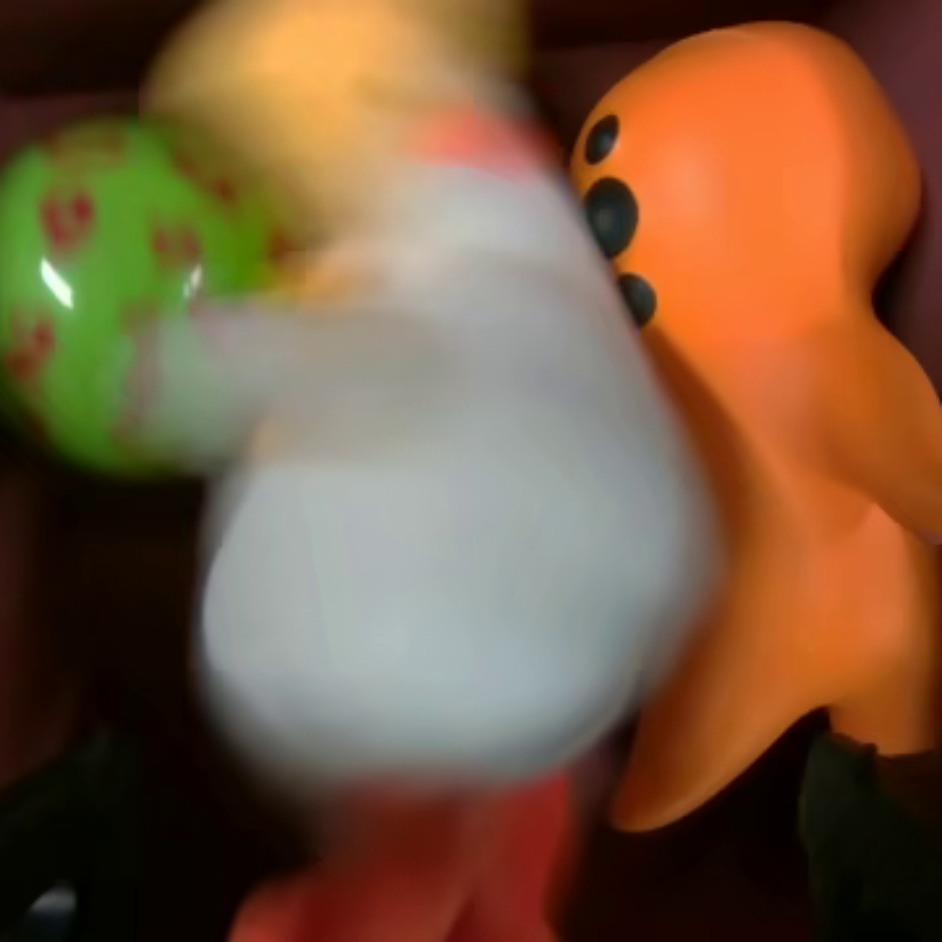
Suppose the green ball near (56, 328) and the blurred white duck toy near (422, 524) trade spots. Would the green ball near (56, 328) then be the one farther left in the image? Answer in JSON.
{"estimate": "no"}
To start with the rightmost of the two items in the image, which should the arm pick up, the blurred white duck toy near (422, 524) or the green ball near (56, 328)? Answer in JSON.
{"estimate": "the blurred white duck toy"}
